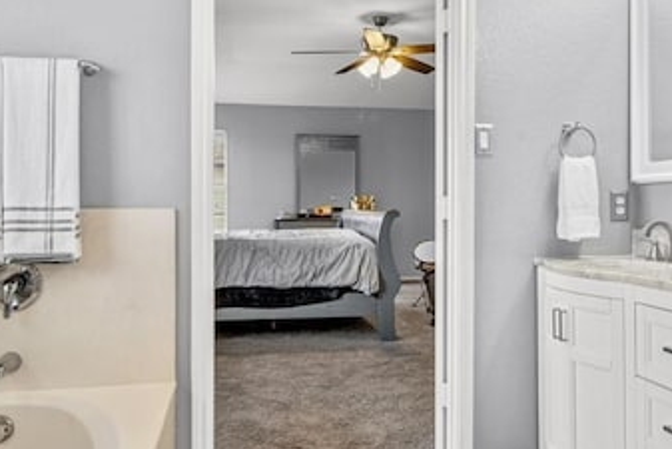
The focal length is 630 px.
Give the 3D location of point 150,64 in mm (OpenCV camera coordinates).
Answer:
(-607, -524, 2071)

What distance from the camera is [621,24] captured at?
7.89 feet

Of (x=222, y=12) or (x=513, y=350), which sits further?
(x=222, y=12)

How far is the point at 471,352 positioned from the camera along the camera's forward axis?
2.30 m

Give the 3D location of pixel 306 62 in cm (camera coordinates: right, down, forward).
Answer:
(-27, -146, 570)

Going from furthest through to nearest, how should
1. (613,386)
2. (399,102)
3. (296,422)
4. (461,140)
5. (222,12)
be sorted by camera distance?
(399,102), (222,12), (296,422), (461,140), (613,386)

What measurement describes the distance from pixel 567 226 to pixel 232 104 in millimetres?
6110

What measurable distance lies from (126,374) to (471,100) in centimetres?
151

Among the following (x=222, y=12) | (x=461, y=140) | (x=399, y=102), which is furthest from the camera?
(x=399, y=102)

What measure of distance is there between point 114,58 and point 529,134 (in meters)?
1.48

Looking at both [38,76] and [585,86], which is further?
[585,86]

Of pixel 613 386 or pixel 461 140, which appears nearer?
pixel 613 386

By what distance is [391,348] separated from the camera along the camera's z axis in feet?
14.3

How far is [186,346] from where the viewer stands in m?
2.12

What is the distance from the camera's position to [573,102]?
2.38 meters

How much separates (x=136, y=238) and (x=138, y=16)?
0.72 meters

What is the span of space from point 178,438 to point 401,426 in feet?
3.79

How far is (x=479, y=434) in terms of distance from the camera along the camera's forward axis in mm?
2333

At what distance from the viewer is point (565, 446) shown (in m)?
2.11

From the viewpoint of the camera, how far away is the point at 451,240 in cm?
234

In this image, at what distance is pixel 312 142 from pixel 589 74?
5.78 metres

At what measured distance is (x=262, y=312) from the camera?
4735mm

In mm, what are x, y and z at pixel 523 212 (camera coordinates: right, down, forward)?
(696, -46, 2352)
